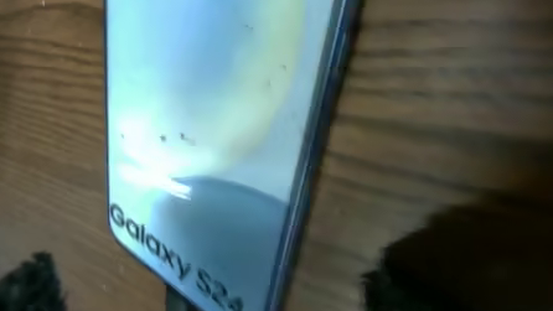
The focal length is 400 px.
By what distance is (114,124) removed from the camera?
131 mm

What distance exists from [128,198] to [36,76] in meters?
0.077

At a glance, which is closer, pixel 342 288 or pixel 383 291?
pixel 383 291

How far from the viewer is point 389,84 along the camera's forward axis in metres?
0.088

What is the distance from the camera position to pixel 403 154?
0.302 feet

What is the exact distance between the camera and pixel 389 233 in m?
0.100

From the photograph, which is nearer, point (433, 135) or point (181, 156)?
point (433, 135)

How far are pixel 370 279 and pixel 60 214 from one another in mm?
159

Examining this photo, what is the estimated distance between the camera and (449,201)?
3.56 inches

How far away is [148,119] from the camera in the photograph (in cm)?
12.0

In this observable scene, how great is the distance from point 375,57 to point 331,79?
10 mm

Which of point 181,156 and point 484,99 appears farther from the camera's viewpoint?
point 181,156

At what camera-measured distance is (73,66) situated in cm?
14.7

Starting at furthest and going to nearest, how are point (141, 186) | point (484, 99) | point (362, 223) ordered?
point (141, 186)
point (362, 223)
point (484, 99)

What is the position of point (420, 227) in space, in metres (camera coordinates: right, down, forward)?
(0.032, 0.016, 0.096)

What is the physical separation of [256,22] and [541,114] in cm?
5.7

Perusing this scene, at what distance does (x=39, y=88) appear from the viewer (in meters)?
0.166

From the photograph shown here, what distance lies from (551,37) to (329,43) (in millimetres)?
37

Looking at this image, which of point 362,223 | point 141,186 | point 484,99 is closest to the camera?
point 484,99

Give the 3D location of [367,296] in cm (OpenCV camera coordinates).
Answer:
(2.2, 3.4, 10.4)

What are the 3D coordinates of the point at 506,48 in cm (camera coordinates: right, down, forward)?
(4.1, -1.9, 7.6)

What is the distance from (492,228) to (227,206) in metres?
0.063

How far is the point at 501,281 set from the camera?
9.1 centimetres
